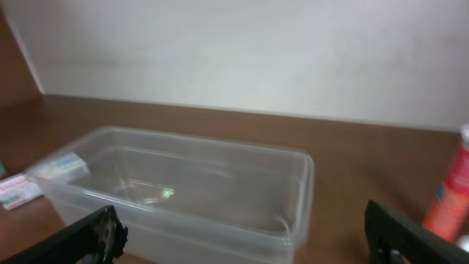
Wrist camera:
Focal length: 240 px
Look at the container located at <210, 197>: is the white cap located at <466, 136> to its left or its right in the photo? Right
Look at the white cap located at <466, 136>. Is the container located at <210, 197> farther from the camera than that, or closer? Farther
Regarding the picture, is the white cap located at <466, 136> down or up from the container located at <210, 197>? Up
